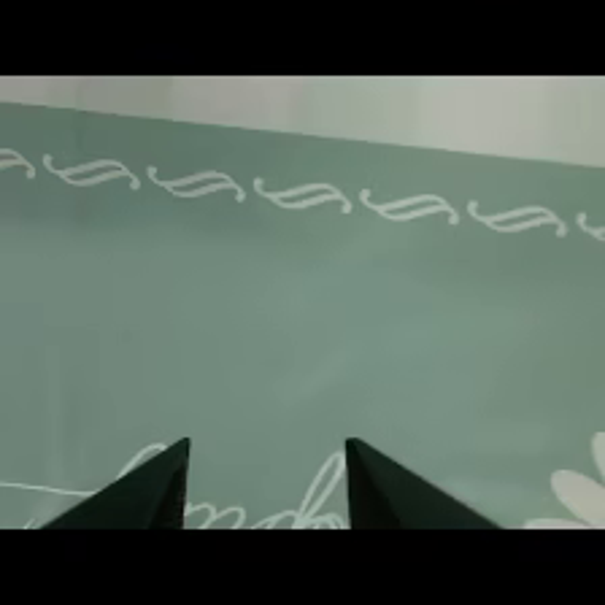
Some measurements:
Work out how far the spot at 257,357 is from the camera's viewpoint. approximately 8.9 inches
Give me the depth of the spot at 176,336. approximately 8.9 inches
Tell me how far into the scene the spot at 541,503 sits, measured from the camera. approximately 9.2 inches
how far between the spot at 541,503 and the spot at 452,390 approximately 2.2 inches
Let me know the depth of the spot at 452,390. approximately 8.9 inches
